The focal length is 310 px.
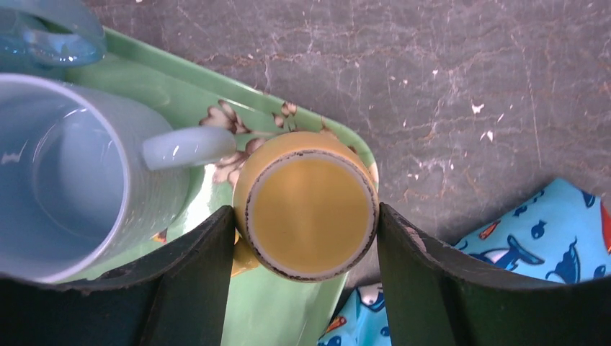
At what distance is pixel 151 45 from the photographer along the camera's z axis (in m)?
0.199

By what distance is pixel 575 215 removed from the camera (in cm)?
22.8

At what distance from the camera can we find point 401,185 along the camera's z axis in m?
0.246

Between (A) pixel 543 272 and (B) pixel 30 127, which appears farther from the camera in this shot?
(A) pixel 543 272

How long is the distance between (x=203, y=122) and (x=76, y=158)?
0.085 meters

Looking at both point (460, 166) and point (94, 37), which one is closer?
point (94, 37)

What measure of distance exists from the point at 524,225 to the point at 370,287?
12.3cm

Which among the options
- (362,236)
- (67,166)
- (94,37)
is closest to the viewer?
(362,236)

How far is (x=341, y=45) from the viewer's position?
0.234 m

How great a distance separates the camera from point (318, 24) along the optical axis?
0.758 feet

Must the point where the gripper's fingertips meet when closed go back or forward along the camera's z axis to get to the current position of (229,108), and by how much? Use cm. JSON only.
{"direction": "forward", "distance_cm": 7.2}

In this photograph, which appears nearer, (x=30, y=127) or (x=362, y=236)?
(x=362, y=236)

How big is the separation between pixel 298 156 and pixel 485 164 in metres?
0.204

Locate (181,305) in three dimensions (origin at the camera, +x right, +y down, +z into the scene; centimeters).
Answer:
(-2.7, 2.8, 6.5)

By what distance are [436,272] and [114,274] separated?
0.077 metres

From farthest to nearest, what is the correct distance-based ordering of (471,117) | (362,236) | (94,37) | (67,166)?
(471,117)
(67,166)
(94,37)
(362,236)

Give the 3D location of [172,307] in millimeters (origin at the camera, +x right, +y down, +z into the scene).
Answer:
(-27, 26, 61)

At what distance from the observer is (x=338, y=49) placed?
9.21 inches

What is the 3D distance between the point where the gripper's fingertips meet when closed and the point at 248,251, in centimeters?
3.5

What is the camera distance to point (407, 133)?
0.245 m

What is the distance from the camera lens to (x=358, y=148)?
22.4 centimetres

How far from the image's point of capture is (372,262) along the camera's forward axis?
12.0 cm

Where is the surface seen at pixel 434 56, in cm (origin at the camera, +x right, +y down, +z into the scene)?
(9.8, -9.3, 24.5)

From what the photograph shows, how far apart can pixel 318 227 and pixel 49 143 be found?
19.2 centimetres

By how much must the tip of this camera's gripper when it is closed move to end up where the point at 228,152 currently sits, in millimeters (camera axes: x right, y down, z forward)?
(-43, -30, 22)

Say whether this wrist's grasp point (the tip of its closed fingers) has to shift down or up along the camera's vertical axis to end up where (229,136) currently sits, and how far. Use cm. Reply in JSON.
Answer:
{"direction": "up", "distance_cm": 3.9}

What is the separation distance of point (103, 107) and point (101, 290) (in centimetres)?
12.5
